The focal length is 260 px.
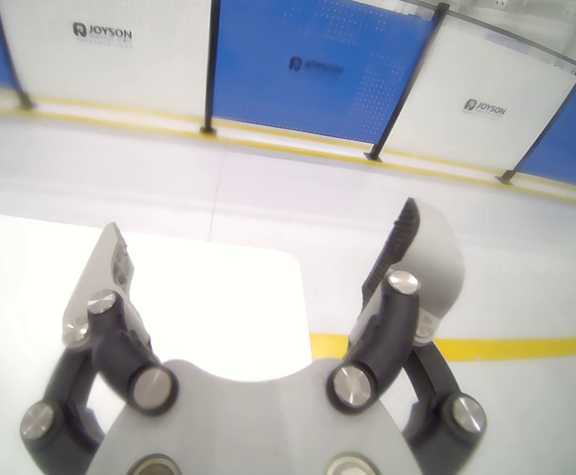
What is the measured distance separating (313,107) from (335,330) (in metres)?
1.67

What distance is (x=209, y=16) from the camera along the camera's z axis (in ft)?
4.96

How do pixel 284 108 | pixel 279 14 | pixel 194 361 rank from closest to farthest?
pixel 194 361
pixel 279 14
pixel 284 108

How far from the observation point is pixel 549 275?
1743mm

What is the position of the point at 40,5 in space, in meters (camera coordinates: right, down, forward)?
(-1.621, -1.513, 1.319)

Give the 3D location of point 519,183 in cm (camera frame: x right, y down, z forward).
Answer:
(229.9, -52.7, 266.5)

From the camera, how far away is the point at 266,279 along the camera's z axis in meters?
0.45

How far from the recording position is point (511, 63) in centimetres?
195.8

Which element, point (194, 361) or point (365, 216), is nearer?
point (194, 361)

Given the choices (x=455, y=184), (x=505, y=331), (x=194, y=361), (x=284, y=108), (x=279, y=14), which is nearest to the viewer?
(x=194, y=361)

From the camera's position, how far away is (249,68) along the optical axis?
1.76 meters

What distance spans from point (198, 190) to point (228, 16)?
3.833 feet

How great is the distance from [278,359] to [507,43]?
2.75 m

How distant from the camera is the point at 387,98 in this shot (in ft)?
6.72

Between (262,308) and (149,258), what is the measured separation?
0.668ft

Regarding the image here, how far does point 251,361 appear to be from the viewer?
1.193 ft

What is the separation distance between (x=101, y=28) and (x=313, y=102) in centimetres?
159.1

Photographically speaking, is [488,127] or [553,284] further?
[488,127]

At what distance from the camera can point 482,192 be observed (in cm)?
232.3

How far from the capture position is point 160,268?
16.44 inches

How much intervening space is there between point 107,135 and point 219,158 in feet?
2.73

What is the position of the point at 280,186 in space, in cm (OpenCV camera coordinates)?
(-4.6, -33.6, 172.4)

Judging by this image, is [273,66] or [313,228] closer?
[313,228]
